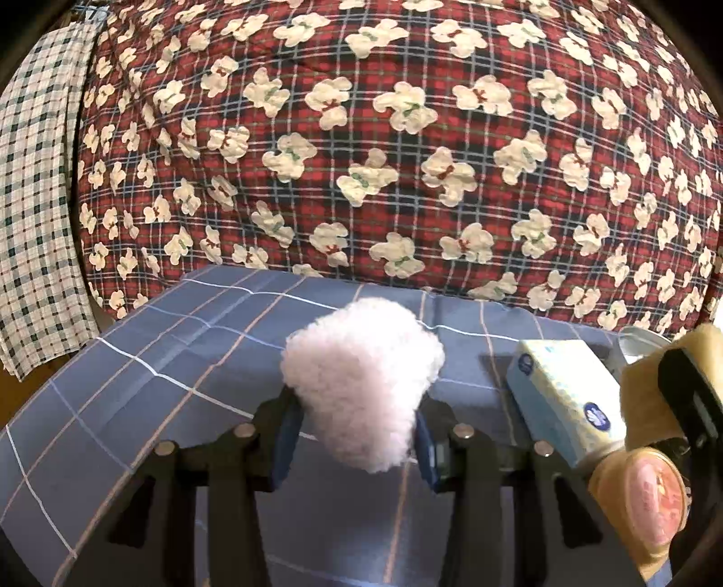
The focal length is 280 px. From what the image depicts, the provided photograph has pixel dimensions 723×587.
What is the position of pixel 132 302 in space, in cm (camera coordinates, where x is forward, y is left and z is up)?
(53.7, 56.2, 1.7)

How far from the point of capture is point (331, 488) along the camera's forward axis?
0.148 m

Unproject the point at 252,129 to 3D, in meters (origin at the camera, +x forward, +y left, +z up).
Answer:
(0.312, 0.142, 0.253)

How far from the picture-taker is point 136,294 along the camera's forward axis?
53.1 centimetres

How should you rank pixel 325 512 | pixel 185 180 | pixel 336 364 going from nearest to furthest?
1. pixel 336 364
2. pixel 325 512
3. pixel 185 180

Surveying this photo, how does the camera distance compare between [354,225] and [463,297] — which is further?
[463,297]

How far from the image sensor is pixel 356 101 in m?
0.273

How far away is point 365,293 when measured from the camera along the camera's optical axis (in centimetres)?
38.1

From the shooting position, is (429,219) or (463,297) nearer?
(429,219)

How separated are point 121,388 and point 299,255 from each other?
12.59 inches

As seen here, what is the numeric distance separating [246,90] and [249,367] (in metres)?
0.374

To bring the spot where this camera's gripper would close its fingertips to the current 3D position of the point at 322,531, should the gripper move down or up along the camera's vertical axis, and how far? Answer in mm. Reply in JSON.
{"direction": "down", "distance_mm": 94}

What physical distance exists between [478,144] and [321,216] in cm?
23.3

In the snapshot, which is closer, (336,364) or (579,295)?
(336,364)

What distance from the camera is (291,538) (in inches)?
4.49

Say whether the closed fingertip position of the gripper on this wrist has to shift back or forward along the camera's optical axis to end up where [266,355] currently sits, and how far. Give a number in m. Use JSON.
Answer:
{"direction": "forward", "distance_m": 0.127}

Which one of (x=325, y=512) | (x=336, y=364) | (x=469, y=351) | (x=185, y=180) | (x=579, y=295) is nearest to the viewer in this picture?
(x=336, y=364)

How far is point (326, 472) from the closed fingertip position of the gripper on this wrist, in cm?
8.0

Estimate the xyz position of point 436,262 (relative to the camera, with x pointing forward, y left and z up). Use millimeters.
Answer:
(372, -116, 65)

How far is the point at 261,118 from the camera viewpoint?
0.302m

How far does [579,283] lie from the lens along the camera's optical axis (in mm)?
342

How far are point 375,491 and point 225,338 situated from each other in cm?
21.3

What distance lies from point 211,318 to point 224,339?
52mm

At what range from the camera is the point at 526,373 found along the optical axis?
20.3cm

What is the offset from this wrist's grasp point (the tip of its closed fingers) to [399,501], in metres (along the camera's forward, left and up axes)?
(0.010, -0.029, -0.086)

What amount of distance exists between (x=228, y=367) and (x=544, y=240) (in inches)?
16.76

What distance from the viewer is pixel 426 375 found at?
0.102 m
